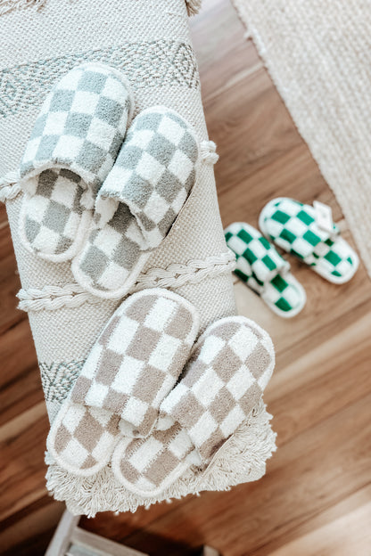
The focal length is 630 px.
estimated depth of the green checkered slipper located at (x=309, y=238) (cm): 112.8
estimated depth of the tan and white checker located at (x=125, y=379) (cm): 80.2
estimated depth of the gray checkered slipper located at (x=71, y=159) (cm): 75.8
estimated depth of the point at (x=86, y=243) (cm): 80.7
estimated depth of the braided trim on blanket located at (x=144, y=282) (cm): 84.0
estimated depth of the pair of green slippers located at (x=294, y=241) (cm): 113.3
